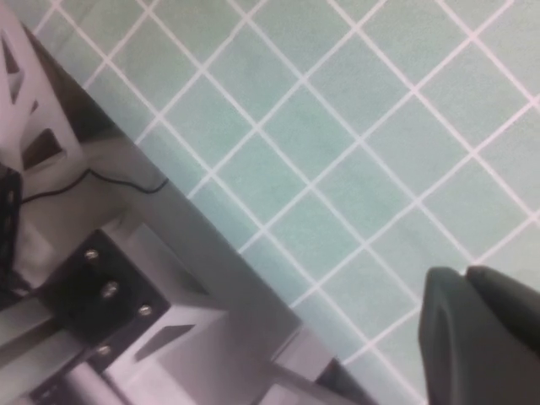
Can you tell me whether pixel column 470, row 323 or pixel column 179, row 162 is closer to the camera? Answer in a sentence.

Pixel column 470, row 323 and pixel column 179, row 162 differ in depth, and the closer of them is pixel column 470, row 323.

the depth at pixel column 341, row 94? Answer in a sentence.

Looking through the camera, pixel column 341, row 94 is about 291 millimeters away.

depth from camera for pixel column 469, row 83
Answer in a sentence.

From where the picture was taken, pixel column 469, row 83 is about 277 millimeters away.

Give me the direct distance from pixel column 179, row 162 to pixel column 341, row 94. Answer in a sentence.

A straight line from pixel column 179, row 162 to pixel column 341, row 94 would be 106 millimeters long.

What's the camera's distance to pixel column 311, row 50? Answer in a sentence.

The camera sees pixel column 311, row 50 at a depth of 291 millimeters.

